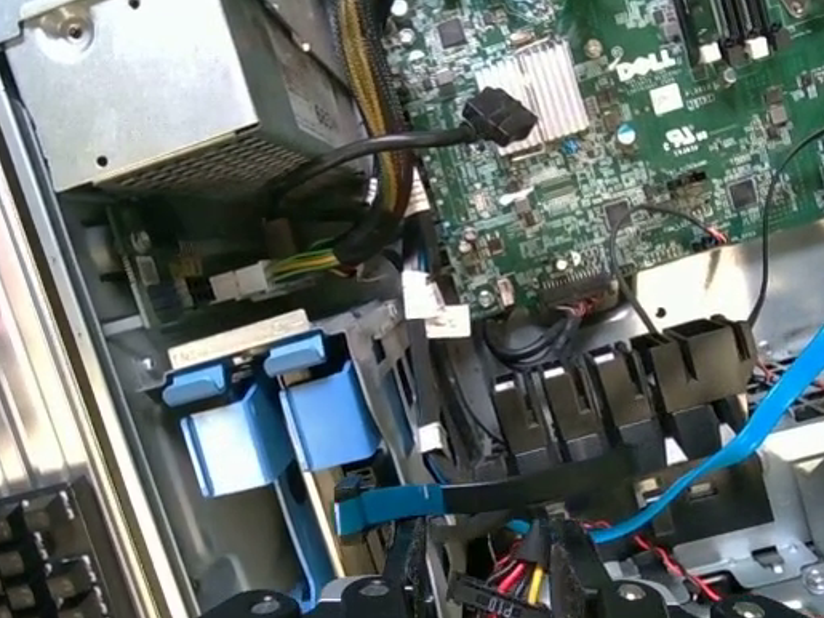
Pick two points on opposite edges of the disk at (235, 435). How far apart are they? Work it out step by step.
Real size ≈ 2.7 cm
Edge pixels: (225, 405), (253, 488)
Apparent size = √((253 - 225)² + (488 - 405)²) = 88 px
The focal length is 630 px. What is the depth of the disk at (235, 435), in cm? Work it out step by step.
Distance = focal length · real size / apparent size = 630 · 2.7 / 88 = 19.3 cm
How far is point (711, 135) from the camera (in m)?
0.298
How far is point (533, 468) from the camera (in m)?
0.244
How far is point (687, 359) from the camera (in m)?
0.237
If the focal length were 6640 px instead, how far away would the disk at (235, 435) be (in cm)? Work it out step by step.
Distance = focal length · real size / apparent size = 6640 · 2.7 / 88 = 203.7 cm
